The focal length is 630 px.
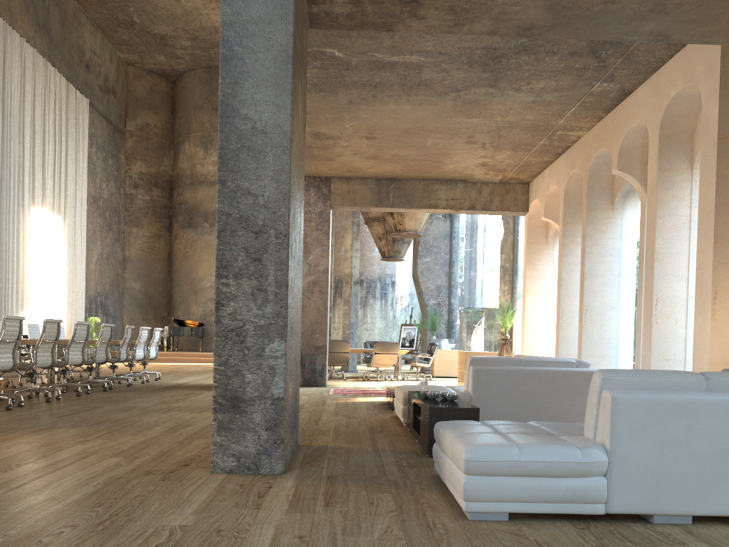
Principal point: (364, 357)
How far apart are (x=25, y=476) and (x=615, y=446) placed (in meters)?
3.22

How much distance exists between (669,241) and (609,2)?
3076 millimetres

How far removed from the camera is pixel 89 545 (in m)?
2.43

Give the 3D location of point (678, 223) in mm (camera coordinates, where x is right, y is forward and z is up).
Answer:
(3386, 6739, 1452)

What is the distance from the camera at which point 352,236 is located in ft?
57.5

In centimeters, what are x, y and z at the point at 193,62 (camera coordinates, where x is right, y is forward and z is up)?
(-664, 2427, 1147)

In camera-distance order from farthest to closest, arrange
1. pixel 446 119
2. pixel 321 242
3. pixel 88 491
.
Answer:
pixel 321 242
pixel 446 119
pixel 88 491

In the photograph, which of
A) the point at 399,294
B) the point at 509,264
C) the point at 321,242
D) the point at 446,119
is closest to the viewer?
the point at 446,119

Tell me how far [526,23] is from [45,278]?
16.9 metres

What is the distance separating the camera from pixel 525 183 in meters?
11.5

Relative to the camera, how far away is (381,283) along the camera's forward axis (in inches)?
984

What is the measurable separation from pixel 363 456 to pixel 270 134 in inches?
89.1

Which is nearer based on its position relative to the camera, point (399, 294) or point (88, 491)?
point (88, 491)

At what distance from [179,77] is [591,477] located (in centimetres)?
2705

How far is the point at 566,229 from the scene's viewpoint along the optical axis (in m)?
9.69

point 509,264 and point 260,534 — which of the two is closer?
point 260,534

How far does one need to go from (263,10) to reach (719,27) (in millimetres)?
3430

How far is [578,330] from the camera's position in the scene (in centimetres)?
973

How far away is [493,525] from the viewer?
112 inches

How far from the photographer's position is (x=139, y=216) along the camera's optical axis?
25.1 meters

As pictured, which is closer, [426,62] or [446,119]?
[426,62]

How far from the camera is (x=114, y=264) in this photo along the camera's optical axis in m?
23.8

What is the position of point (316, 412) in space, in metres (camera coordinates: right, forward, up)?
(-0.56, 7.28, -0.63)
